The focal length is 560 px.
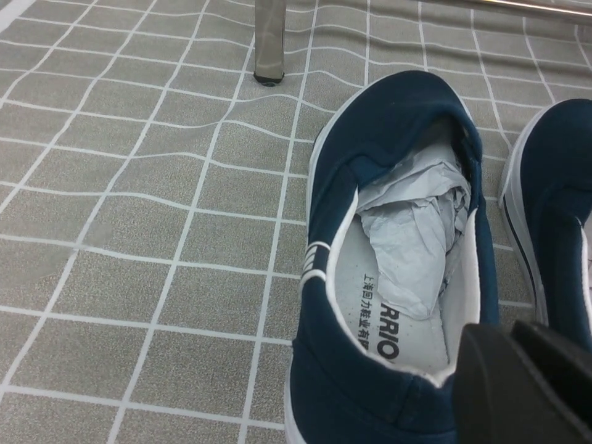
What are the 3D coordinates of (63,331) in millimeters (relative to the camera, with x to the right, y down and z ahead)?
(-100, 47, 239)

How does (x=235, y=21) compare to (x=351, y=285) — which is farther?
(x=235, y=21)

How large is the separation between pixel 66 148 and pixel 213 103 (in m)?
0.101

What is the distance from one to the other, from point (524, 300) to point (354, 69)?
0.749ft

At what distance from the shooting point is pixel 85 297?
0.253m

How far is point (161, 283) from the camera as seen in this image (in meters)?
0.263

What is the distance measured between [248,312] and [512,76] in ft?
1.027

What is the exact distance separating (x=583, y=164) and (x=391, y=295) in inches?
4.15

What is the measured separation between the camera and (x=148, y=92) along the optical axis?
0.384m

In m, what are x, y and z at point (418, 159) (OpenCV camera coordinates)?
(0.055, -0.028, 0.253)

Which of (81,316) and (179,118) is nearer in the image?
(81,316)

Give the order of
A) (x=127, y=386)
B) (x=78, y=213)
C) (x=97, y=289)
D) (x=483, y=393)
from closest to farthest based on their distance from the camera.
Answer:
(x=483, y=393), (x=127, y=386), (x=97, y=289), (x=78, y=213)

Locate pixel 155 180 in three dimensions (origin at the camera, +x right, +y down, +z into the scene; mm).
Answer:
(-80, -24, 316)

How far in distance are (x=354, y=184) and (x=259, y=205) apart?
0.267ft

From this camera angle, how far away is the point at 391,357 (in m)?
0.221

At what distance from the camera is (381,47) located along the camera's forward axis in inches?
18.13

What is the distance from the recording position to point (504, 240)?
0.308 metres

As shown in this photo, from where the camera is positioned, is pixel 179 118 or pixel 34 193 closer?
pixel 34 193

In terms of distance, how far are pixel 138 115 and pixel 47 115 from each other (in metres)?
0.056

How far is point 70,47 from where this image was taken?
1.379ft

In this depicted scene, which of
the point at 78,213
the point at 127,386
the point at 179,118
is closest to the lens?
the point at 127,386

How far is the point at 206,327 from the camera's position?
24.8cm

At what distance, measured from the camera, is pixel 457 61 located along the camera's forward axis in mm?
455
